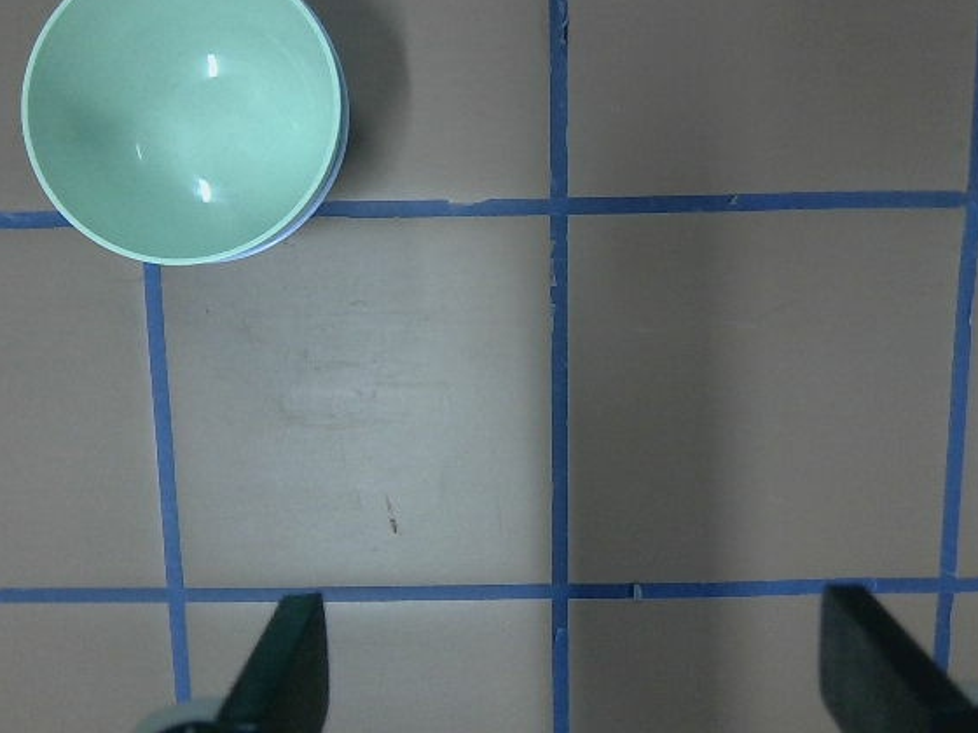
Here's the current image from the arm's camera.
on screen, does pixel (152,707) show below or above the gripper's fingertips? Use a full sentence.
In the photo, pixel (152,707) is below the gripper's fingertips.
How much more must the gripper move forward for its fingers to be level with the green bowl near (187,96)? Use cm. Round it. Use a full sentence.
The forward distance from the fingertips along the gripper's pointing direction to the green bowl near (187,96) is 30 centimeters.
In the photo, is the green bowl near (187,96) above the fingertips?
Yes.
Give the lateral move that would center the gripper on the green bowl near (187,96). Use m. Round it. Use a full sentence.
Lining my fingers up with the green bowl near (187,96) takes a sideways move of 0.19 meters to the left.
